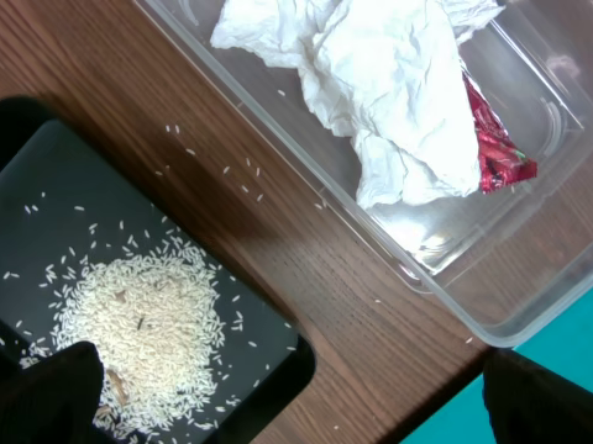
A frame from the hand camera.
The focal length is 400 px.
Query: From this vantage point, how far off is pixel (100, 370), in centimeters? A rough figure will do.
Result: 10 cm.
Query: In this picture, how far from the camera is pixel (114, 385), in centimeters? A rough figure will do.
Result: Pixel (114, 385) sits about 31 cm away.
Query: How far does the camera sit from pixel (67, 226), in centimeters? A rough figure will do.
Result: Roughly 29 cm.
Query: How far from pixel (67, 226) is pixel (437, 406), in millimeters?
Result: It comes to 322 mm.
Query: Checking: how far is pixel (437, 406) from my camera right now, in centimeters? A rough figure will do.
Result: Around 33 cm.
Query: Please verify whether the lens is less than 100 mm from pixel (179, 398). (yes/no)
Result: No
